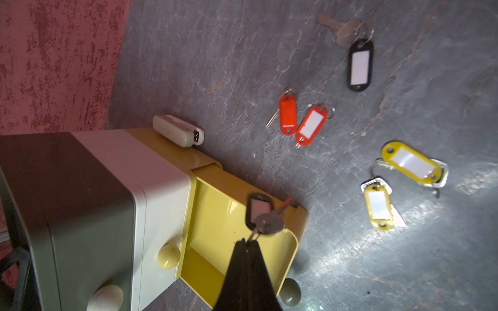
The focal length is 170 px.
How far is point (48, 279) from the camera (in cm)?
13.7
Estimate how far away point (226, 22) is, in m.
0.260
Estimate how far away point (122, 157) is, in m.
0.235
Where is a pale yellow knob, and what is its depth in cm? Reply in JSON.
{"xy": [168, 255], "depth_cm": 22.9}
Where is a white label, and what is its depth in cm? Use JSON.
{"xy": [360, 61], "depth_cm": 18.0}
